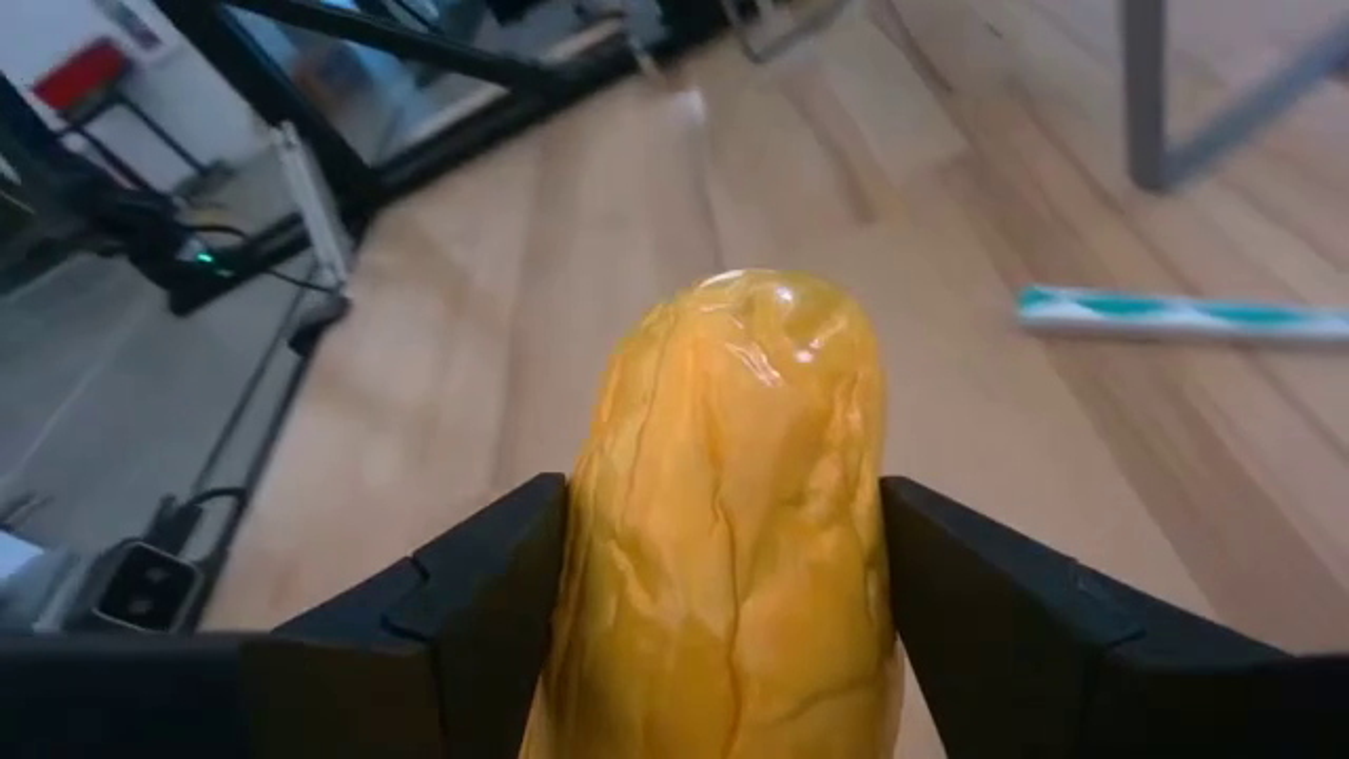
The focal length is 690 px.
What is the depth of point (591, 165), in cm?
52.2
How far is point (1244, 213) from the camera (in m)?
0.247
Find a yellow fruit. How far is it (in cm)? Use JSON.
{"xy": [724, 654], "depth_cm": 8.5}
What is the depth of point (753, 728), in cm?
8.3
